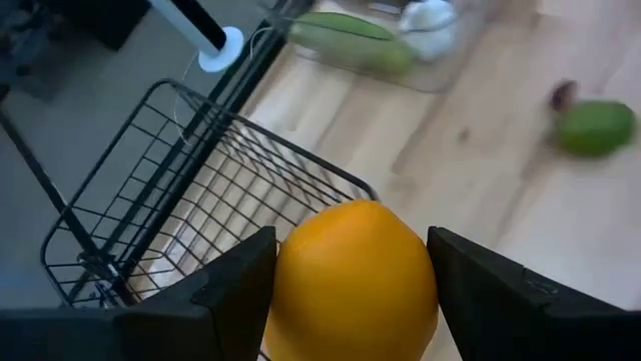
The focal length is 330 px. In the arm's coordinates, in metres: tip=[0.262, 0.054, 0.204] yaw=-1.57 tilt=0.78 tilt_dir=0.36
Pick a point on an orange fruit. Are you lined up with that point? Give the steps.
Orange fruit: pixel (353, 276)
Going straight down, the gripper lands at: (353, 240)
Error right in the image ~ 0.004 m
Error up in the image ~ -0.014 m
Image right, in the arm's axes = (cos(yaw), sin(yaw)) = (cos(-1.57), sin(-1.57)) = (0.001, -1.000)
Image up, in the arm's axes = (-sin(yaw), cos(yaw)) = (1.000, 0.001)
Move = error right * image right + error up * image up = 0.004 * (0.001, -1.000) + (-0.014) * (1.000, 0.001) = (-0.014, -0.004) m
Goal = tip + move = (0.262, 0.054) + (-0.014, -0.004) = (0.248, 0.050) m
Length of the move = sqrt((-0.014)**2 + (-0.004)**2) = 0.015 m
Lined up (within 0.02 m)? 0.015 < 0.02, so yes
